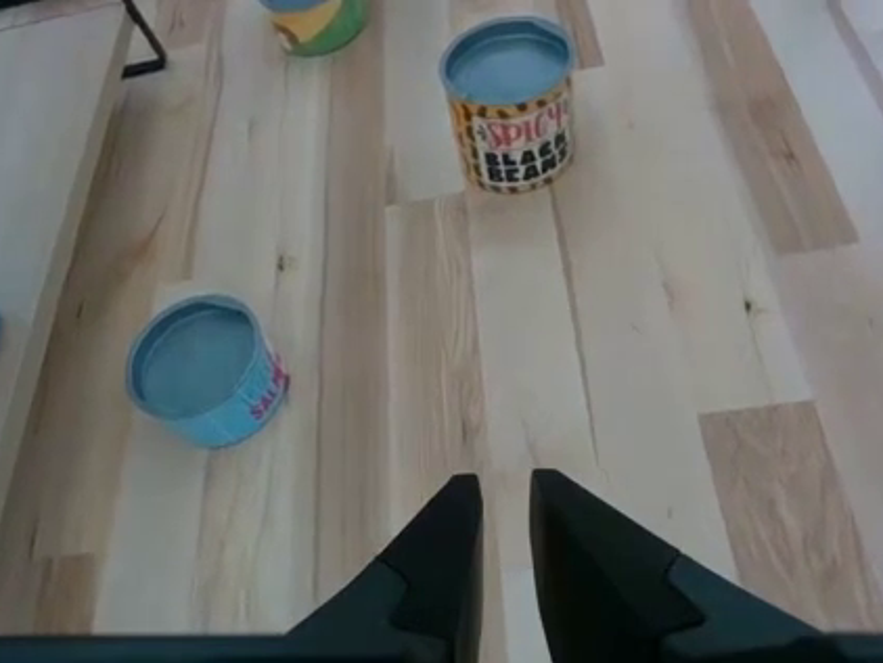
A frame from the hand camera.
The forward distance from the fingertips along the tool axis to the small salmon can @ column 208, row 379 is 19 cm.
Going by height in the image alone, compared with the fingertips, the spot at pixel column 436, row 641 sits lower.
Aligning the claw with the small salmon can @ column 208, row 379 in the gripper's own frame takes 12 cm to the left and 5 cm down.
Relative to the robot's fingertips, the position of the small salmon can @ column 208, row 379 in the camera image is higher.
